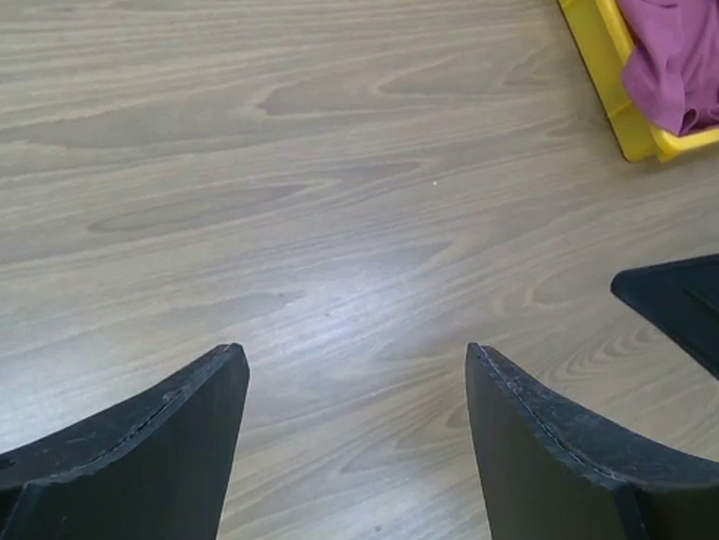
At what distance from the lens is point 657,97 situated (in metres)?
0.513

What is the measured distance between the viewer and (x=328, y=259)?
442 mm

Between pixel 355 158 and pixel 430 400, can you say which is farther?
pixel 355 158

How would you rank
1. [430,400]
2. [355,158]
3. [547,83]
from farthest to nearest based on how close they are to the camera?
1. [547,83]
2. [355,158]
3. [430,400]

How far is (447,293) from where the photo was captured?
470 mm

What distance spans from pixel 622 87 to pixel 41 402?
1.830 ft

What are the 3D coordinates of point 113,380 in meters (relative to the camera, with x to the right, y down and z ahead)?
(-0.157, 0.071, 0.370)

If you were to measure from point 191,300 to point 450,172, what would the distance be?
0.244 metres

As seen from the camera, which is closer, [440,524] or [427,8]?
[440,524]

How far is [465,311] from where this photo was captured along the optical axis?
0.471m

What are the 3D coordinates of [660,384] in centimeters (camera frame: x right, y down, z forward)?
(28.1, 10.7, 52.1)

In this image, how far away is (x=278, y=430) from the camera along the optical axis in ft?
1.299

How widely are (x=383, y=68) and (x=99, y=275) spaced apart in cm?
29.1

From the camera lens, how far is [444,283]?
0.472 m

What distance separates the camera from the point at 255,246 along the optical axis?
1.396ft

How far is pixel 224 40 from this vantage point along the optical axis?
1.515 feet

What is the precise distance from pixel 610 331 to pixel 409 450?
0.229 meters

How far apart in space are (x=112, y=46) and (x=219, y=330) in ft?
0.732

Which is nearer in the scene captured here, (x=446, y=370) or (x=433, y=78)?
(x=446, y=370)

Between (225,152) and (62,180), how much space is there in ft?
0.369

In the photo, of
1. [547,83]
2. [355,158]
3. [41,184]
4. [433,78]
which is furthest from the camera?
[547,83]

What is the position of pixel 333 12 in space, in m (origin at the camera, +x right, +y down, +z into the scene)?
(-0.023, -0.222, 0.505)

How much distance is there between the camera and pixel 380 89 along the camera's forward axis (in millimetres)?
501
